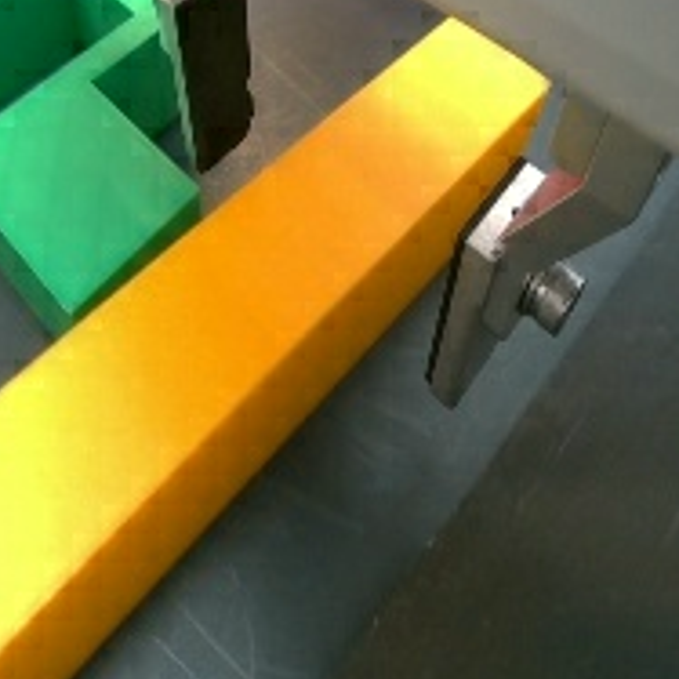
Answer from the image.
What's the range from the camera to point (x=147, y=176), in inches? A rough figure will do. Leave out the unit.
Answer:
6
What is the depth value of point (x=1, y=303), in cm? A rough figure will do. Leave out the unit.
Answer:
17
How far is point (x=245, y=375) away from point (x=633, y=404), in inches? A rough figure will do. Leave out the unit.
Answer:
4
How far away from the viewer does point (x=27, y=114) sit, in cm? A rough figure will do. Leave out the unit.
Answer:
16
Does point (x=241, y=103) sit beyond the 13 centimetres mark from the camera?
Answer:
Yes
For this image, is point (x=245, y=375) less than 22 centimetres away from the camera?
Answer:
Yes
